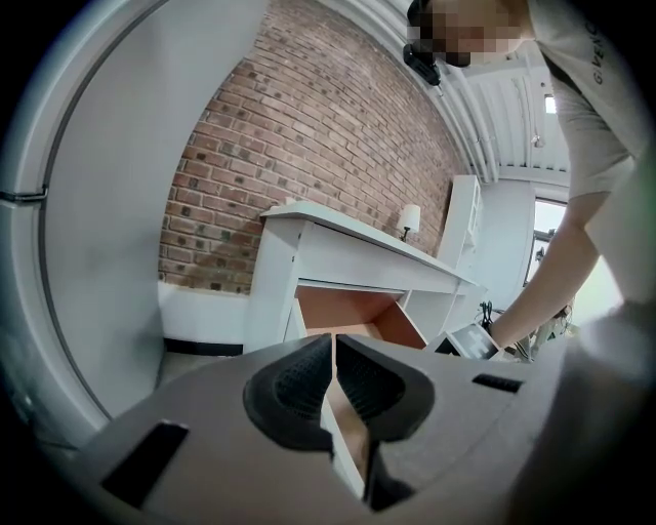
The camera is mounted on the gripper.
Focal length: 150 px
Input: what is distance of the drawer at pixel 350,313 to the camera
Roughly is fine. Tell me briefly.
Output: Looks like 33 cm.
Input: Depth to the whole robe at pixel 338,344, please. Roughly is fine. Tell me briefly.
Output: I can't spot any whole robe.
